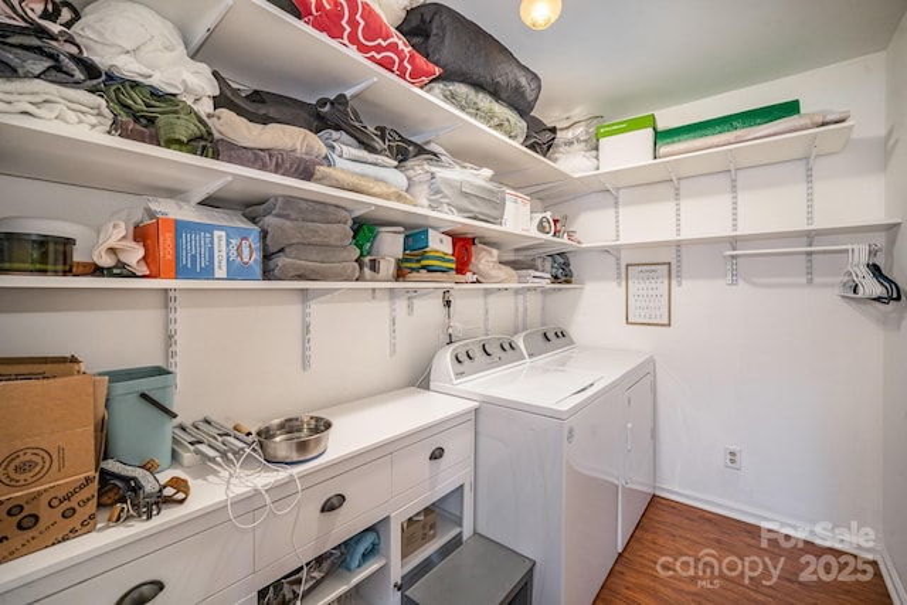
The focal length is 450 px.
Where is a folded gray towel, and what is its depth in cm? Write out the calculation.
Location: (299, 210)
Endpoints: (245, 208), (349, 214)
Span in the image = sqrt((349 - 245)^2 + (214 - 208)^2) = 104 px
Real span ≈ 35.8 cm
Distance from the camera = focal length * real span / span in the image = 450 * 35.8 / 104 = 154.9 cm
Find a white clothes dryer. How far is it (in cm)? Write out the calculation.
Location: (632, 411)
Endpoints: (564, 329), (649, 499)
Span in the image = sqrt((649 - 564)^2 + (499 - 329)^2) = 190 px
Real span ≈ 110.9 cm
Distance from the camera = focal length * real span / span in the image = 450 * 110.9 / 190 = 262.7 cm
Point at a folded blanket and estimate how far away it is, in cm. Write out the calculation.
Location: (754, 132)
Endpoints: (658, 152), (849, 112)
Span in the image = sqrt((849 - 658)^2 + (152 - 112)^2) = 195 px
Real span ≈ 98.1 cm
Distance from the camera = focal length * real span / span in the image = 450 * 98.1 / 195 = 226.4 cm
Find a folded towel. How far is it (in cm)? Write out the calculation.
Location: (265, 135)
Endpoints: (209, 121), (326, 149)
Span in the image = sqrt((326 - 209)^2 + (149 - 121)^2) = 120 px
Real span ≈ 37.9 cm
Distance from the camera = focal length * real span / span in the image = 450 * 37.9 / 120 = 142.1 cm
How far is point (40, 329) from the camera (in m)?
1.34
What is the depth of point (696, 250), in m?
2.86
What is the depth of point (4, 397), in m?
1.03
